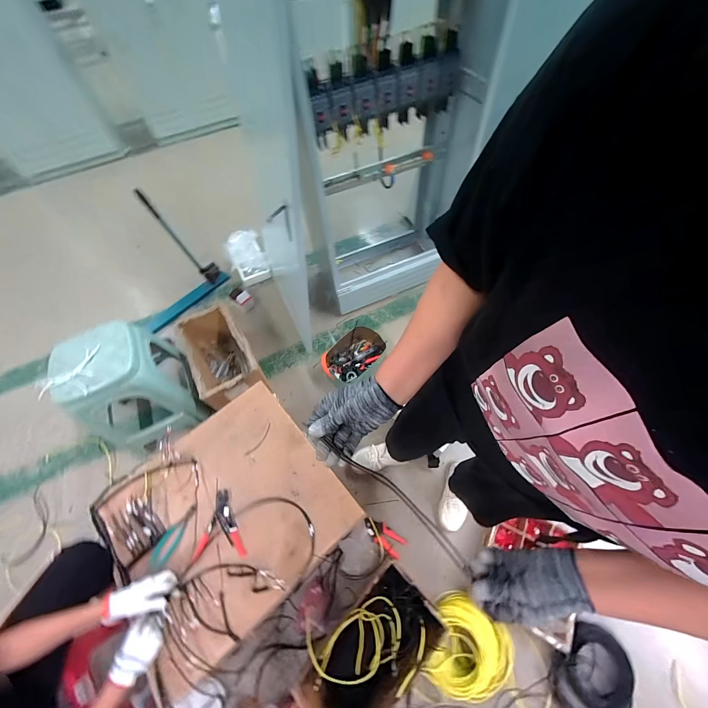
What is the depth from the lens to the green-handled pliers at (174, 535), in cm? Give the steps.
Edge pixels: (192, 507), (156, 571)
True span parallel to the image plane ≈ 22.6 cm
Span in pixels = sqrt((192 - 156)^2 + (571 - 507)^2) = 73 px
Focal length ≈ 300 px
Distance = focal length * true span / span in pixels = 300 * 22.6 / 73 = 92.9 cm
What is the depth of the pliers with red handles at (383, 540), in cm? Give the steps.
Edge pixels: (368, 517), (402, 544)
True span parallel to the image plane ≈ 16.4 cm
Span in pixels = sqrt((402 - 368)^2 + (544 - 517)^2) = 43 px
Distance = focal length * true span / span in pixels = 300 * 16.4 / 43 = 114.4 cm
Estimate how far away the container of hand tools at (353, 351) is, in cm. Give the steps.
Edge pixels: (328, 376), (378, 333)
True span parallel to the image plane ≈ 32.8 cm
Span in pixels = sqrt((378 - 328)^2 + (376 - 333)^2) = 66 px
Distance = focal length * true span / span in pixels = 300 * 32.8 / 66 = 149.1 cm
